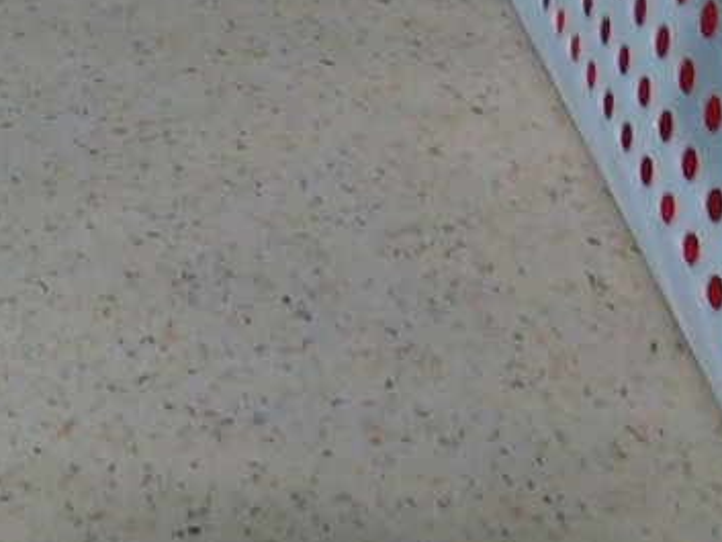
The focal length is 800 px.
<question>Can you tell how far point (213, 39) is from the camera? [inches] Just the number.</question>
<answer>12.1</answer>
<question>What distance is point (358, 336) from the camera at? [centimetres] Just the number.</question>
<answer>22.0</answer>
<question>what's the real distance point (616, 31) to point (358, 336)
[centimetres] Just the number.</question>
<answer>11.1</answer>
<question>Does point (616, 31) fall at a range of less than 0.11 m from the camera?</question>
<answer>no</answer>
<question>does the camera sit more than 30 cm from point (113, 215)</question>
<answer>no</answer>
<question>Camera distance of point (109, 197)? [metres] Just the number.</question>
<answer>0.250</answer>
